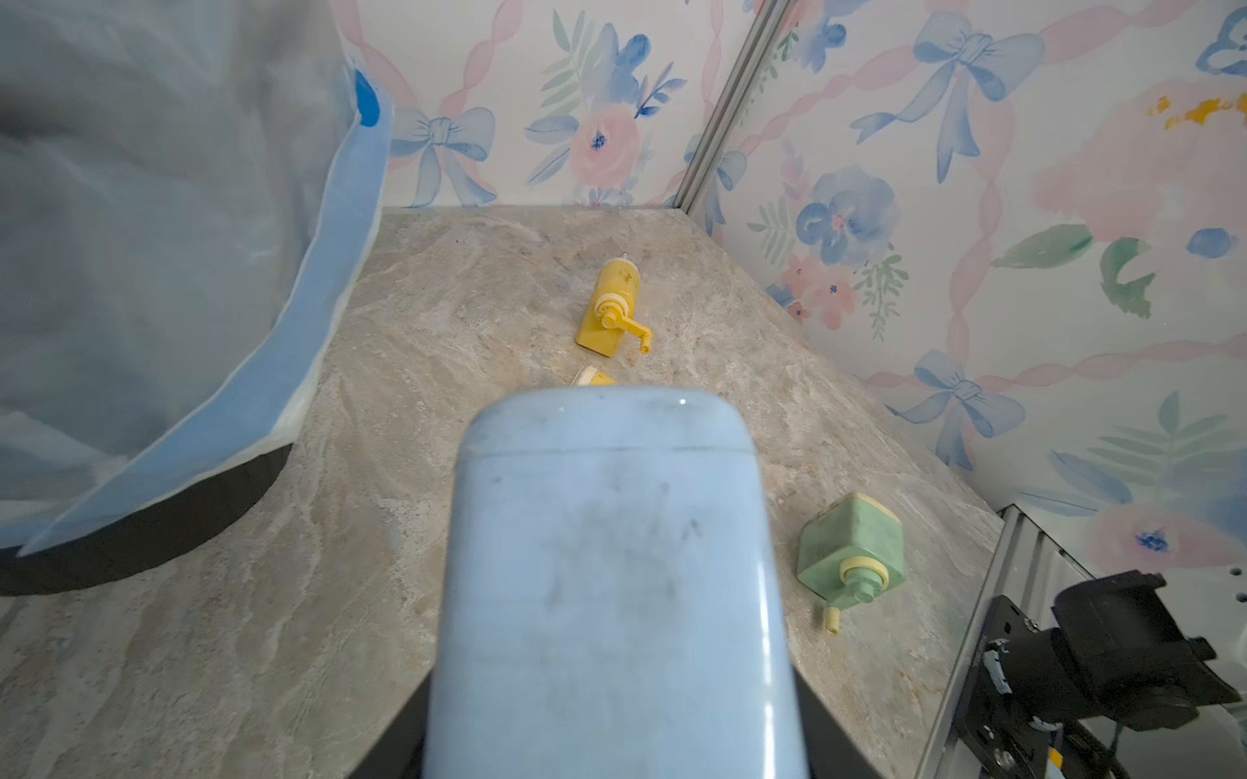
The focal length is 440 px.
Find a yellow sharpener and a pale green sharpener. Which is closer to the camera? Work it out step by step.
Yellow sharpener: at (608, 317), depth ≈ 43.8 cm
Pale green sharpener: at (851, 553), depth ≈ 36.2 cm
Depths: 36.2 < 43.8
Closer: pale green sharpener
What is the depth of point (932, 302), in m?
0.642
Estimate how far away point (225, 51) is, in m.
0.113
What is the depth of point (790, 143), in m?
0.735
